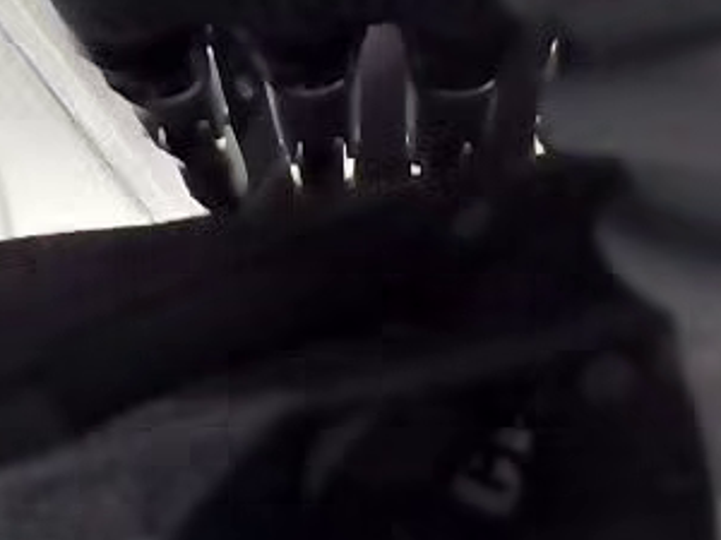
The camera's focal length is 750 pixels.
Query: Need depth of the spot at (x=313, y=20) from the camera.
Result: about 0.120m
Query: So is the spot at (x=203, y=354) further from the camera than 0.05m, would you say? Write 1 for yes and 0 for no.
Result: 1
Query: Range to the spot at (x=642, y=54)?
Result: about 0.055m
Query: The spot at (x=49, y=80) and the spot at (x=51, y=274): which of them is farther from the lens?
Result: the spot at (x=49, y=80)
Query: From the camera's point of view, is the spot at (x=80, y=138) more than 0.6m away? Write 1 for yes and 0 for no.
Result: 0
